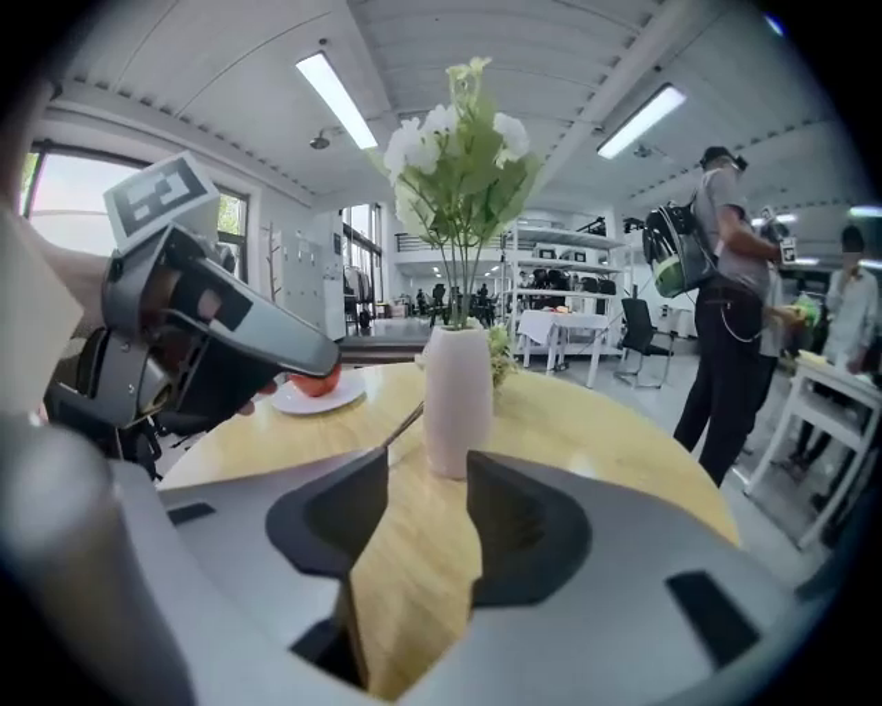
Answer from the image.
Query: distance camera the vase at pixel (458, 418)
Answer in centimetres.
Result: About 14.3 centimetres.
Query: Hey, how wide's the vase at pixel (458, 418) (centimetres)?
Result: About 5.0 centimetres.
